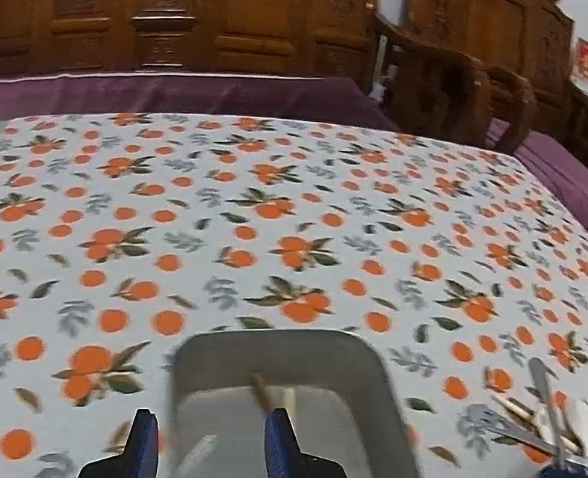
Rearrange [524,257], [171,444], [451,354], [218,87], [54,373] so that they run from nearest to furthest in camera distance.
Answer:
[171,444] < [54,373] < [451,354] < [524,257] < [218,87]

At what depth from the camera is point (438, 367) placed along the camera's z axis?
13.18 inches

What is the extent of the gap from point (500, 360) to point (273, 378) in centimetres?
20.6

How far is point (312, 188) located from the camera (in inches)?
20.15

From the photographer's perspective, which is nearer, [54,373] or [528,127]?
[54,373]

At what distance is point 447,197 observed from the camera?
577 mm

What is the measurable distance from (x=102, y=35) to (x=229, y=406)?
1.135 m

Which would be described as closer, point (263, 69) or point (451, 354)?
point (451, 354)

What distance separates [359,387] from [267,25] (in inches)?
44.78

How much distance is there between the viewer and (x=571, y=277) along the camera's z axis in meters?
0.501

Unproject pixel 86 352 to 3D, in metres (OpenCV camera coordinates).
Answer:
(-0.137, 0.074, 0.276)

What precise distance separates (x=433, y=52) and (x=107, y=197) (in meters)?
0.789

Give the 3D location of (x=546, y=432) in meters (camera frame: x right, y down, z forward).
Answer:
(0.203, 0.137, 0.295)

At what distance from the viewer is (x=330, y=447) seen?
25.9 centimetres

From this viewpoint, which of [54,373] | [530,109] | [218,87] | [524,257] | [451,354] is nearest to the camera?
[54,373]

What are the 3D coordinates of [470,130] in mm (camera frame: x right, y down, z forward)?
(342, -213, 824)

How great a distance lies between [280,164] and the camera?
0.544 m

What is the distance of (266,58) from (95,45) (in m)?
0.463

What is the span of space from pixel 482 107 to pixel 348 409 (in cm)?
70.6

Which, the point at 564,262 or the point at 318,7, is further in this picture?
the point at 318,7

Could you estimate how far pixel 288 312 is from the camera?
1.145 feet

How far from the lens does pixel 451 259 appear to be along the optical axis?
459 millimetres

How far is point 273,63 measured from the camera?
4.004 ft
